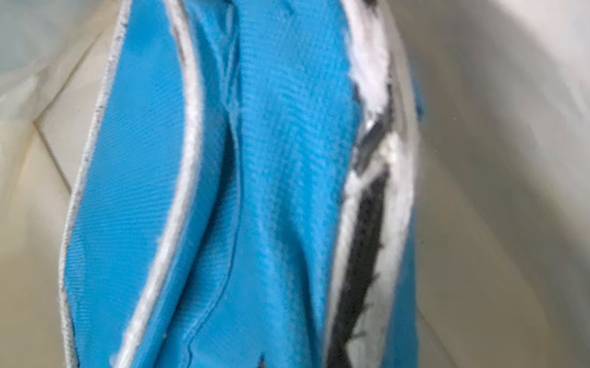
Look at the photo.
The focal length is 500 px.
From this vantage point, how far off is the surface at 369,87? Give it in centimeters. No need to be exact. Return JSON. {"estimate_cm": 8}
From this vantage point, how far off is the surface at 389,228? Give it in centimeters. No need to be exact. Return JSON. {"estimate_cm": 8}
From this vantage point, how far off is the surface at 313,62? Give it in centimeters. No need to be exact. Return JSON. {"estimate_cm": 8}
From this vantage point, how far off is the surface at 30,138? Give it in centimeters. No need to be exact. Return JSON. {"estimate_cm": 30}
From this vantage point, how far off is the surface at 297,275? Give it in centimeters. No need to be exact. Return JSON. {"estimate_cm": 8}
